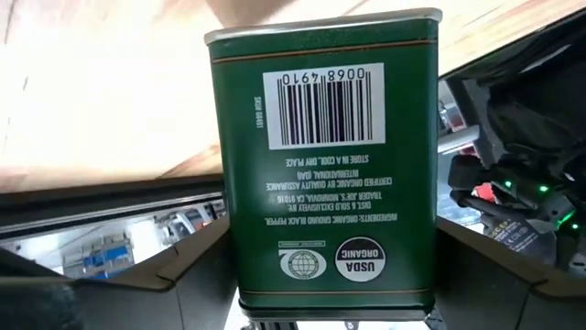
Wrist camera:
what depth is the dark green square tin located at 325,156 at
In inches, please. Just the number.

2.9

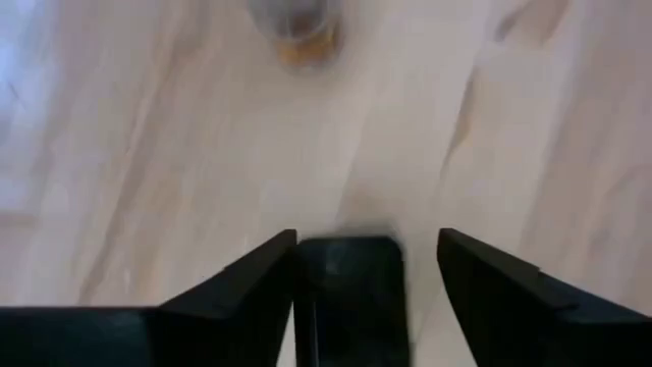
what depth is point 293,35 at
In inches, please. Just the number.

6.0

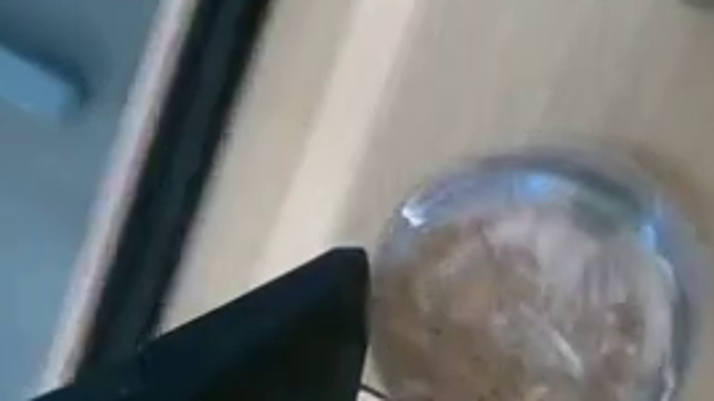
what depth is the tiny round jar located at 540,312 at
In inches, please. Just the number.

3.9

